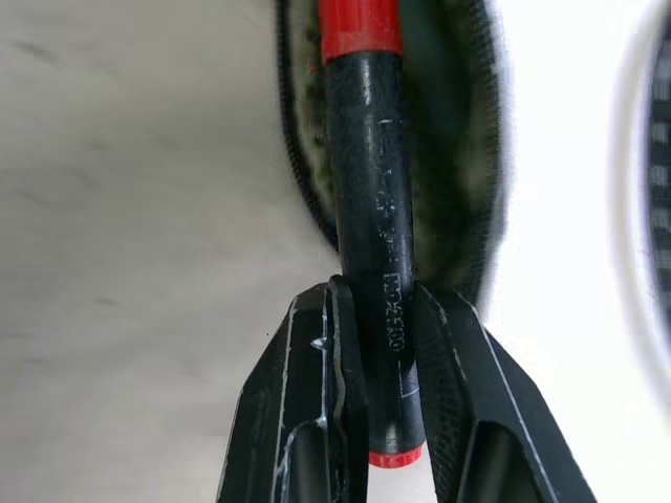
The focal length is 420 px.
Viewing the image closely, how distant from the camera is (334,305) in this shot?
8.0cm

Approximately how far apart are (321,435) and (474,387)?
2.4cm

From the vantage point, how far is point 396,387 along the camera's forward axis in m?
0.091

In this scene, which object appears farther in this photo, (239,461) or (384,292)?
(384,292)

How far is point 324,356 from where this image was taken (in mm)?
66

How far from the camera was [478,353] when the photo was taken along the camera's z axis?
0.215ft

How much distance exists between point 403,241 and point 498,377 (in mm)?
35

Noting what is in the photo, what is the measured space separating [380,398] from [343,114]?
6.2cm

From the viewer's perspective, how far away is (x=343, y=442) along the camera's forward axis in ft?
0.196

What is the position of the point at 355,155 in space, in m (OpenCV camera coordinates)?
(0.005, -0.020, 0.086)

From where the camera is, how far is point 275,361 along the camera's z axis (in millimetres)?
66

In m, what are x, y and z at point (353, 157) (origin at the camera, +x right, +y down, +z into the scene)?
(0.005, -0.020, 0.086)

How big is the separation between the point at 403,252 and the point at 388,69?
1.50 inches

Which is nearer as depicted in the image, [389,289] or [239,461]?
[239,461]

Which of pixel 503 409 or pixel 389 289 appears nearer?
pixel 503 409

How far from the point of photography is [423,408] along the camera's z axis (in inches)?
3.17

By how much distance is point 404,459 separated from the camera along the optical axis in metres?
0.096

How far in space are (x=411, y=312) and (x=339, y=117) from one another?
0.045m

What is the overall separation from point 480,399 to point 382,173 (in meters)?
0.048

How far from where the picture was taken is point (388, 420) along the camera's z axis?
92 mm

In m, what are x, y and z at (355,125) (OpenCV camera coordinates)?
(0.005, -0.026, 0.085)
